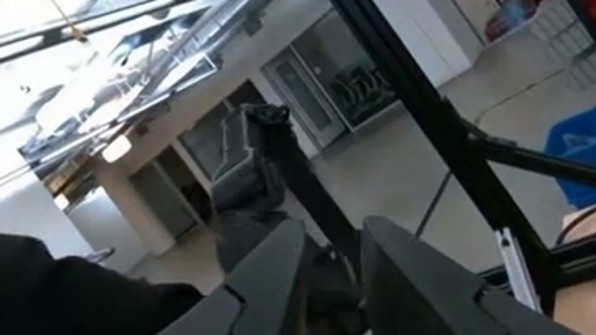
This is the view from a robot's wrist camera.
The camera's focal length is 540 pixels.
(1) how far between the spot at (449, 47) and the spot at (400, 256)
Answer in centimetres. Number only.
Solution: 560.9
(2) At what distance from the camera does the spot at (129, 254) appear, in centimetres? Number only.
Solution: 491.5
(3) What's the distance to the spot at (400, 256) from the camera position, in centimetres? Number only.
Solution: 8.6
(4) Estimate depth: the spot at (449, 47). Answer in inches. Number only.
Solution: 210.7
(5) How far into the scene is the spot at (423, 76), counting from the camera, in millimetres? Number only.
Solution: 678
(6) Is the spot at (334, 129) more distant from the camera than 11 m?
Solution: Nope
